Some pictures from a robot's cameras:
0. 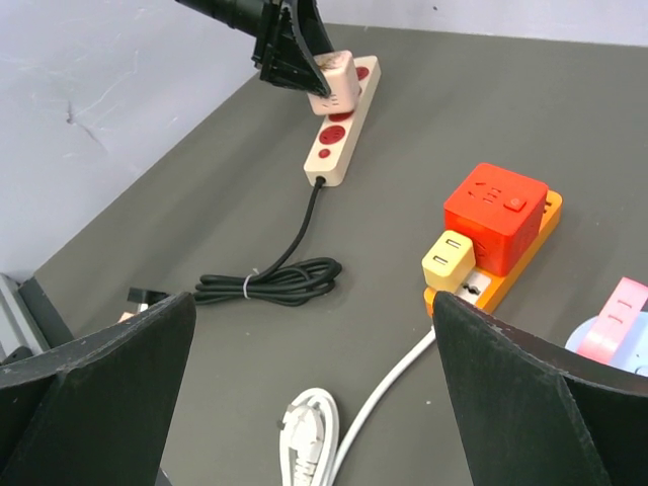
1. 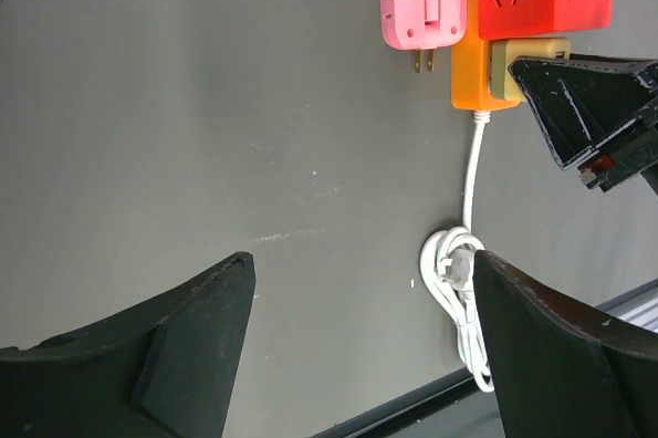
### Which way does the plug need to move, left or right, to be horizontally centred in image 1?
left

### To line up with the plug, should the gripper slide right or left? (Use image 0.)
right

